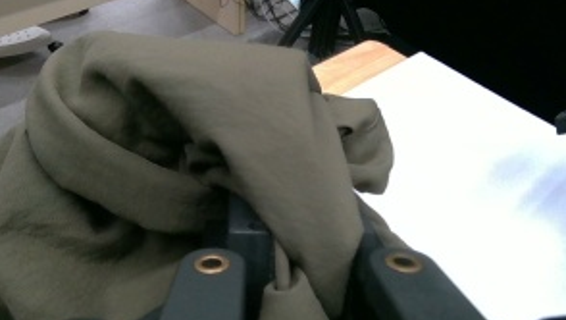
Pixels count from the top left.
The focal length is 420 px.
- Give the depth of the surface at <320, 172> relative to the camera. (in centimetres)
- 8.6 centimetres.
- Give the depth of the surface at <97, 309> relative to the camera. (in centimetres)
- 10.3 centimetres.
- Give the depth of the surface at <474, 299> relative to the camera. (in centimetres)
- 45.0 centimetres.
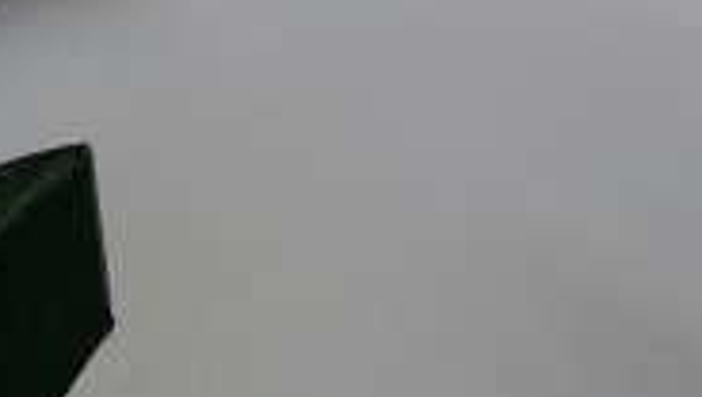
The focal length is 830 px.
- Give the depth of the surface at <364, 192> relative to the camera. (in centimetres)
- 28.5 centimetres.
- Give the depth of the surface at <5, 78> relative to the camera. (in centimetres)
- 39.2 centimetres.
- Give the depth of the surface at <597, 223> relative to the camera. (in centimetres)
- 25.0 centimetres.
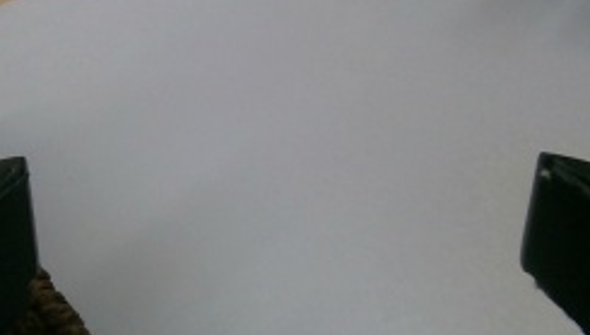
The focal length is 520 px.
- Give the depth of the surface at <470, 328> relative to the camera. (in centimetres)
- 25.5 centimetres.
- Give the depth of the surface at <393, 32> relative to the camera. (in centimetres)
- 38.9 centimetres.
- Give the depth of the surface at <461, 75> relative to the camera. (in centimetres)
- 37.0 centimetres.
